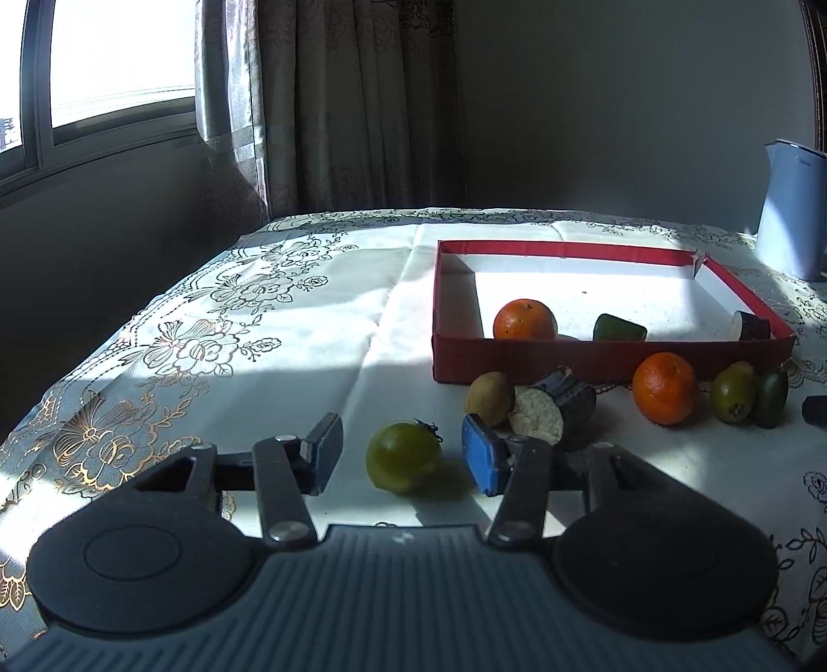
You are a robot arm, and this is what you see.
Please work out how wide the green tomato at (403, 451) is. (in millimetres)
around 33 millimetres
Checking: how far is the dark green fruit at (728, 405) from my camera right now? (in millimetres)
around 169 millimetres
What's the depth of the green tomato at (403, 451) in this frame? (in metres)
around 0.160 metres
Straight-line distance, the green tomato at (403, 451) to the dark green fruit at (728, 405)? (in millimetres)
around 198 millimetres
